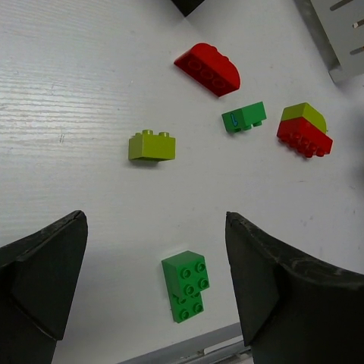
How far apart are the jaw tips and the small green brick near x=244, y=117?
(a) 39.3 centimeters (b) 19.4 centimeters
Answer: b
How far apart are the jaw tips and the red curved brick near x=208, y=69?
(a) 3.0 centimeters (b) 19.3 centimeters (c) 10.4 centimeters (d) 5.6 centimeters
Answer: b
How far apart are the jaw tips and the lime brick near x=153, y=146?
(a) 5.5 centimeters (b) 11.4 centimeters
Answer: b
